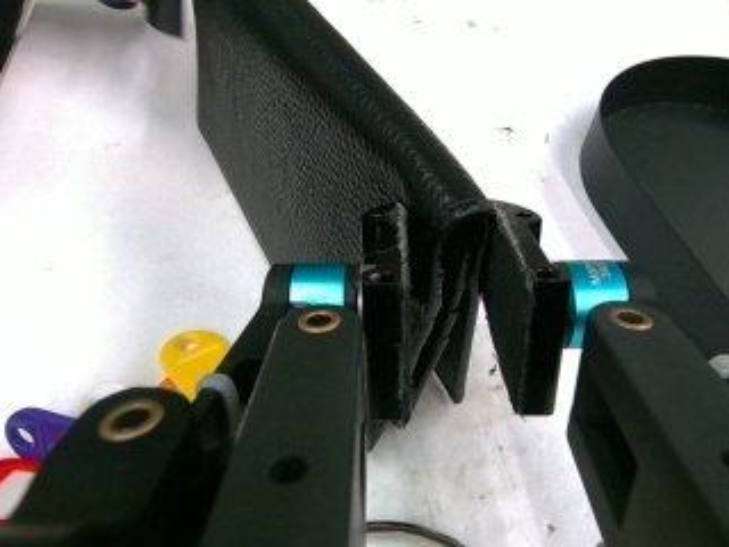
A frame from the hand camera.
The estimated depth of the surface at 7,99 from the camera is 26.9 cm.
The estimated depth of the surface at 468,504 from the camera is 14.6 cm.
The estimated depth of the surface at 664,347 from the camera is 6.6 cm.
